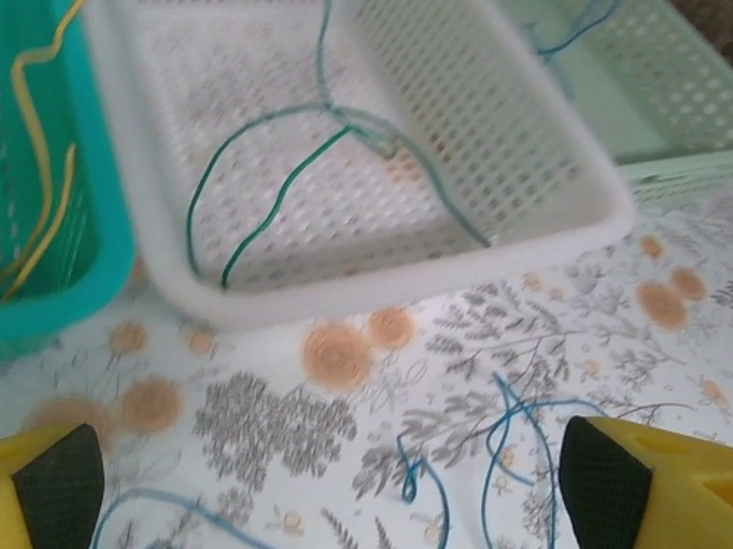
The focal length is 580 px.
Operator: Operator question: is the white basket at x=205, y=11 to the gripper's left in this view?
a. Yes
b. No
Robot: a.
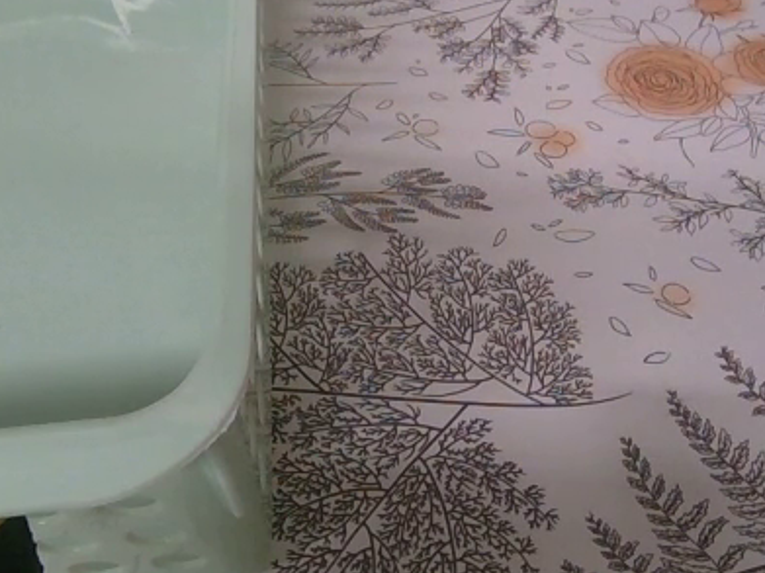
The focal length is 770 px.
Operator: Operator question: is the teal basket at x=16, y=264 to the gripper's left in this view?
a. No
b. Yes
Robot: b.
